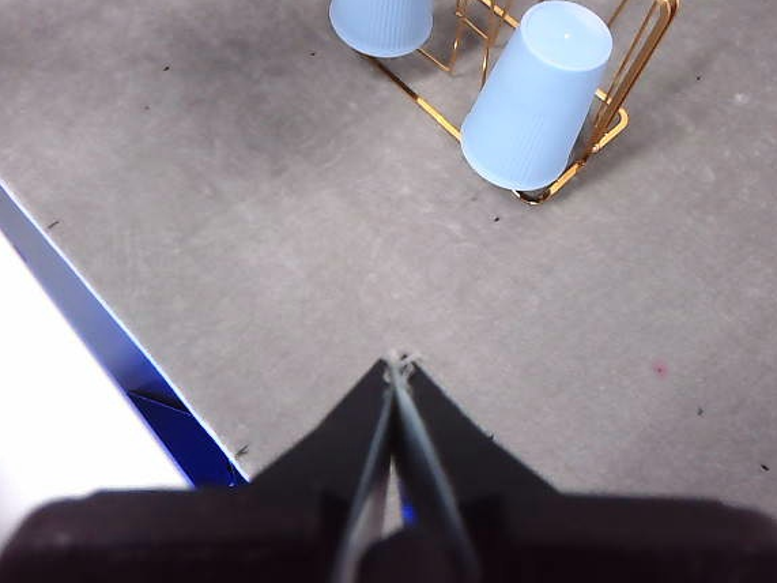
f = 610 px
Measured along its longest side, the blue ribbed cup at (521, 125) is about 12.6 centimeters.
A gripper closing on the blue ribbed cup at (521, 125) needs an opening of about 6.6 centimeters.
